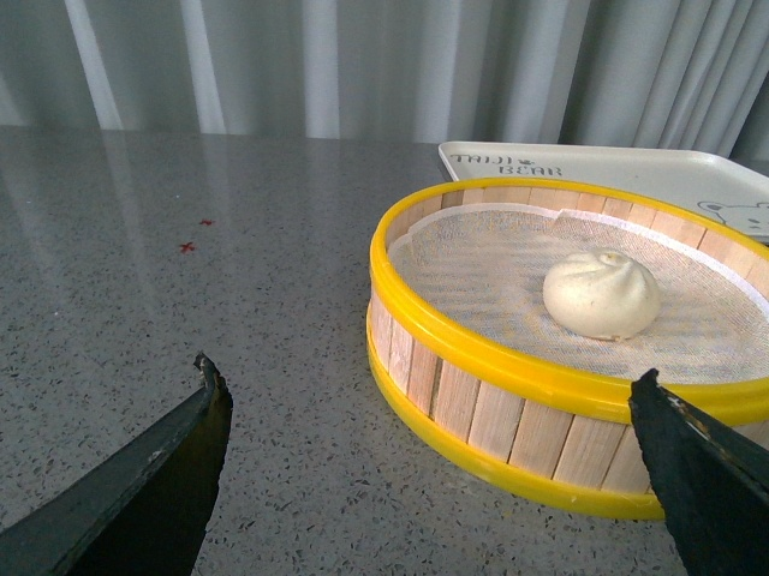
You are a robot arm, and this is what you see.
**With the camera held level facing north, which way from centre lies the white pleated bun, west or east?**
East.

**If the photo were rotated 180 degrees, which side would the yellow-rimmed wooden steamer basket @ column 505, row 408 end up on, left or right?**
Left.

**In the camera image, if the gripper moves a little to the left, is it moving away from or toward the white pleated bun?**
Away from.

